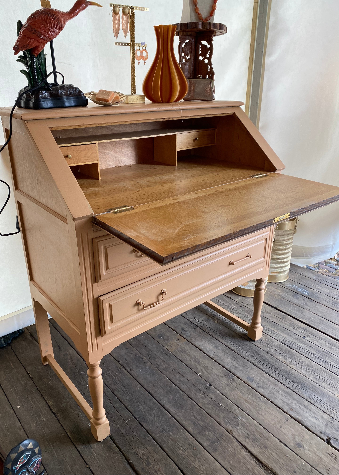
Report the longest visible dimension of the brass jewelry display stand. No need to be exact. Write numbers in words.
Thirty centimetres.
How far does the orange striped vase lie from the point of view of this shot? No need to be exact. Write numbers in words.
One hundred seventy centimetres.
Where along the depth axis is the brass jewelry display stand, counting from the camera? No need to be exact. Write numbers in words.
One hundred sixty-eight centimetres.
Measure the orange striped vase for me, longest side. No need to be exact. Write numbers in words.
Twenty-five centimetres.
